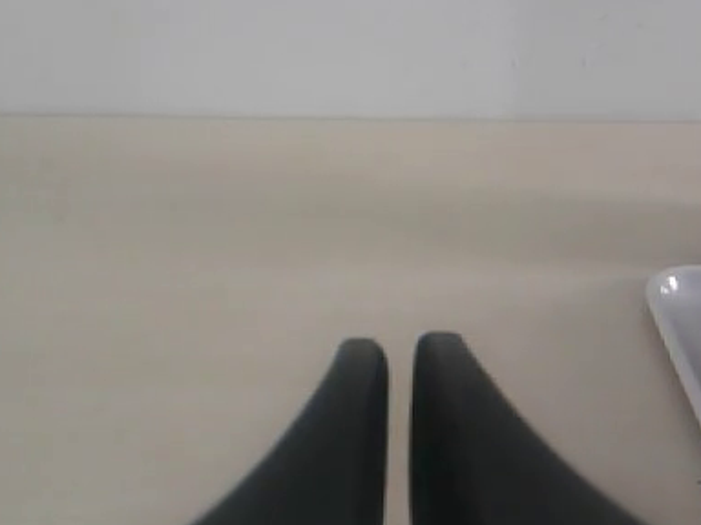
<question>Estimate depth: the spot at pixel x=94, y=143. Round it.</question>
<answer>roughly 26 inches</answer>
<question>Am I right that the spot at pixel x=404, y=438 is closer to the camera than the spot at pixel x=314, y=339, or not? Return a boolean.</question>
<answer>true</answer>
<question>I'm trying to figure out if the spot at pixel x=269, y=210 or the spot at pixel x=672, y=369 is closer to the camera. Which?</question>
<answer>the spot at pixel x=672, y=369</answer>
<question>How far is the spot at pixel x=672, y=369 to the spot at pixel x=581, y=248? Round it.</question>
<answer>roughly 5 inches</answer>
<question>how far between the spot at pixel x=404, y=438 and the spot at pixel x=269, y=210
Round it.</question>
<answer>roughly 18 inches</answer>
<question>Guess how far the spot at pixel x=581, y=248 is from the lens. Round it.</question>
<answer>roughly 21 inches</answer>
